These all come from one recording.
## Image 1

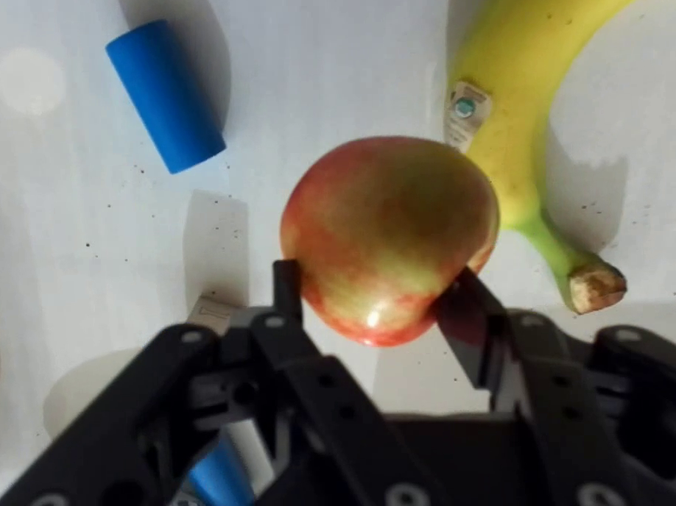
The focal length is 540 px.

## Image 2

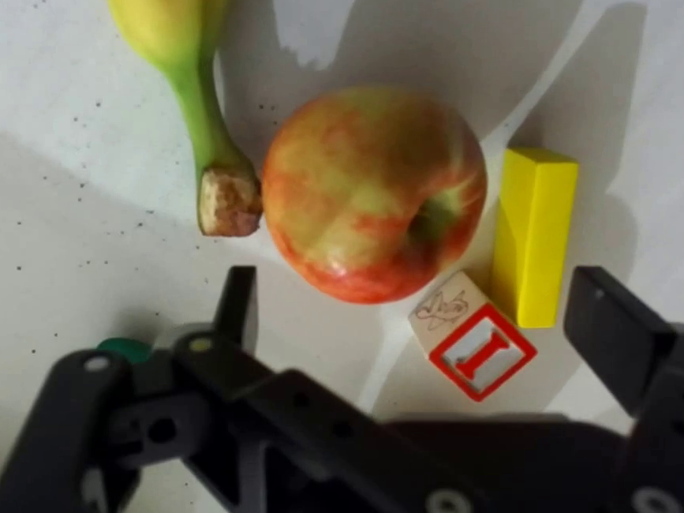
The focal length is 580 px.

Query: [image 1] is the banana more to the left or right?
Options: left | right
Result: right
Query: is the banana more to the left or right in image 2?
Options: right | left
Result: left
